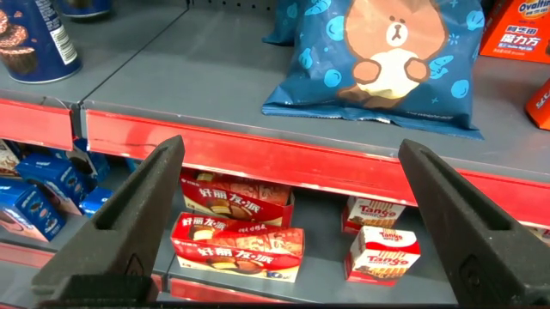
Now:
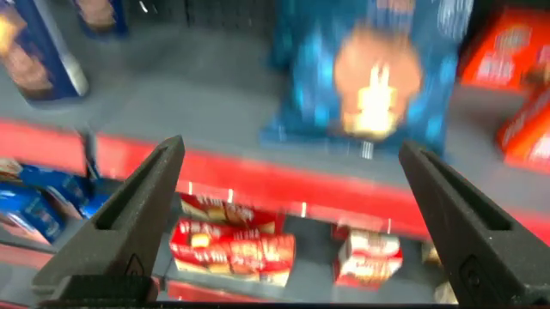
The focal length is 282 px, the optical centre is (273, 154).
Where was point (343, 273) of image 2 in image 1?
[356, 267]
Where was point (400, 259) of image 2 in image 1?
[417, 252]
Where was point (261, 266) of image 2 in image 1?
[268, 262]
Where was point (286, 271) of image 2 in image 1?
[295, 267]
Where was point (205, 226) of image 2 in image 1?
[209, 219]
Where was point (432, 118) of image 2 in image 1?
[455, 86]
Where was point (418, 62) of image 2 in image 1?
[440, 19]
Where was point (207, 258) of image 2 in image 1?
[211, 254]
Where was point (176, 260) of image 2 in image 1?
[179, 256]
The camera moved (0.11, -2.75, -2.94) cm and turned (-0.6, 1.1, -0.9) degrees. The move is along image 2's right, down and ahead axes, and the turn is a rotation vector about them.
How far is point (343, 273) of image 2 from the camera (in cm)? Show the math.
Same point in image 1: (356, 267)
Lens distortion: small
Corrected for the turn = (356, 267) rotated by (0.6, -1.1, 0.9) degrees = (348, 264)
Shift in y = 264 - 273 = -9 px, too small to triangulate
Depth by eye ≈ 58.8 cm
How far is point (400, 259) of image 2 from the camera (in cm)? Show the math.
Same point in image 1: (417, 252)
Lens distortion: small
Corrected for the turn = (417, 252) rotated by (0.6, -1.1, 0.9) degrees = (408, 250)
Shift in y = 250 - 259 = -9 px, too small to triangulate
Depth by eye ≈ 54.1 cm
